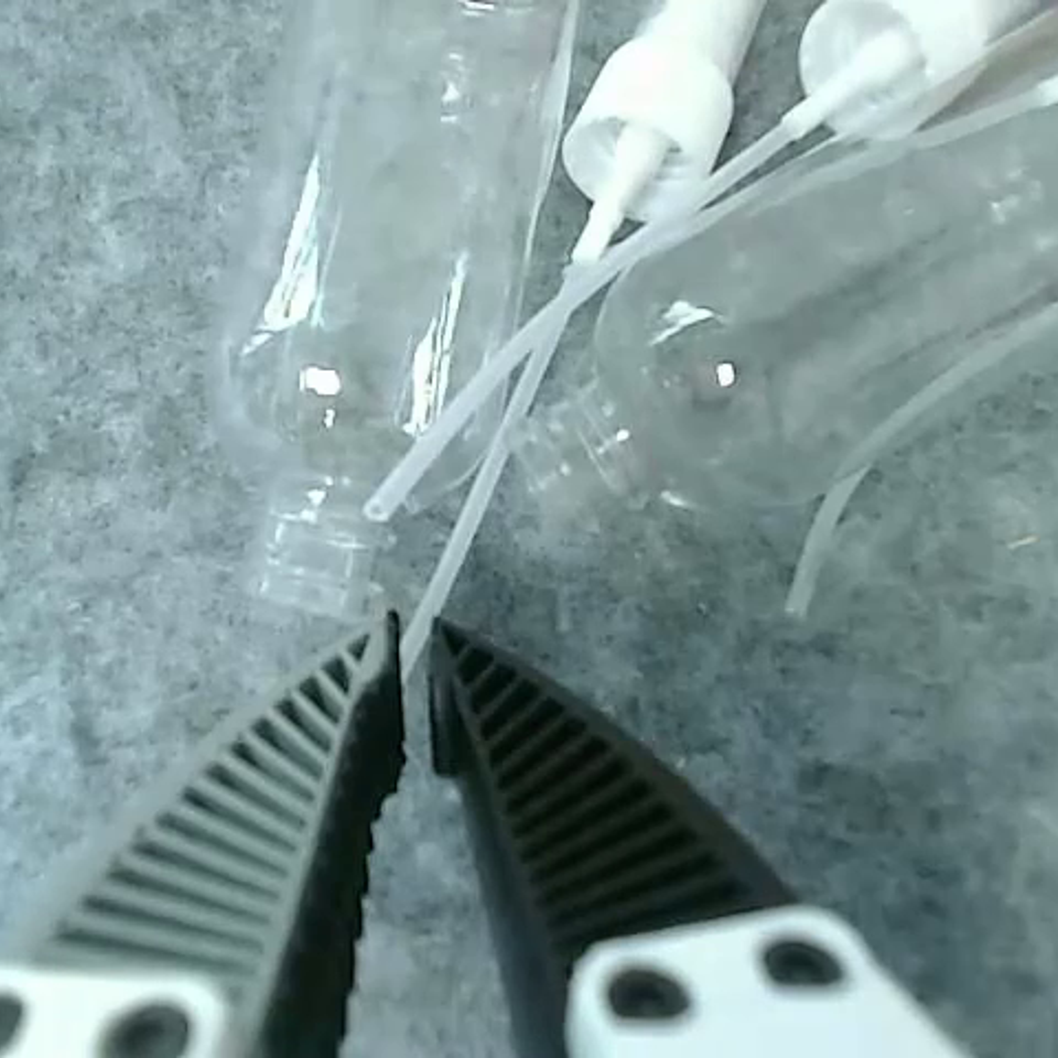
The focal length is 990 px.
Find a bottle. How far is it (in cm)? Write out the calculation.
Location: (402, 177)
Edge pixels: (237, 257), (513, 322)
Size in the image = sqrt((513 - 237)**2 + (322 - 257)**2) = 284 px
True size ~ 5.1 cm
Depth = focal length * true size / size in the image = 990 * 5.1 / 284 = 17.8 cm
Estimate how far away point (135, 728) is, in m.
0.155
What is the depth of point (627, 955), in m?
0.076
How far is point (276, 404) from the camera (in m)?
0.169
